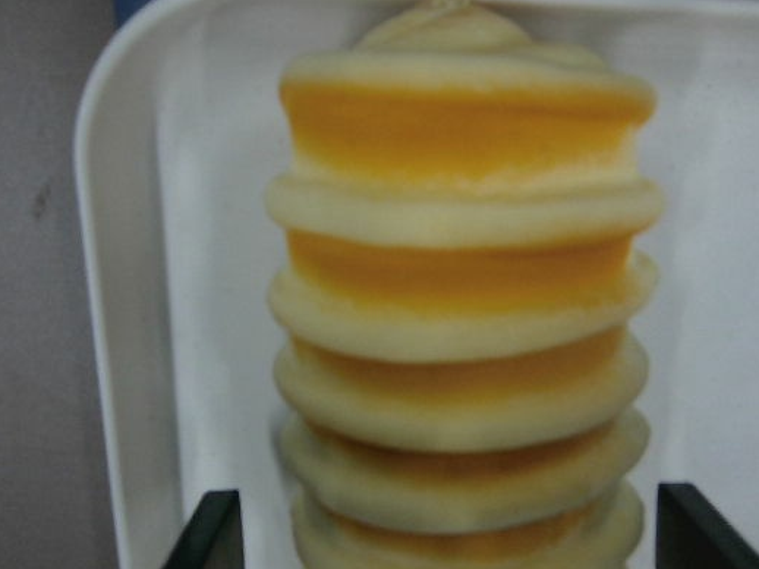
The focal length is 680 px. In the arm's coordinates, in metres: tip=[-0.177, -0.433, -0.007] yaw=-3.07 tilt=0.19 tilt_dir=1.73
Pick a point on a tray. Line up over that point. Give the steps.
Tray: pixel (750, 141)
Going straight down, the gripper lands at: (444, 499)
Gap right in the picture ~ 0.059 m
Gap up in the picture ~ 0.083 m
Picture right, in the arm's axes = (cos(yaw), sin(yaw)) = (cos(-3.07), sin(-3.07)) = (-0.997, -0.072)
Picture up, in the arm's axes = (-sin(yaw), cos(yaw)) = (0.072, -0.997)
Move = gap right * picture right + gap up * picture up = 0.059 * (-0.997, -0.072) + 0.083 * (0.072, -0.997) = (-0.053, -0.087) m
Target = tip + move = (-0.177, -0.433) + (-0.053, -0.087) = (-0.230, -0.520) m
Length of the move = sqrt((-0.053)**2 + (-0.087)**2) = 0.102 m
Lined up already (within 0.02 m)? 0.102 >= 0.02, so no
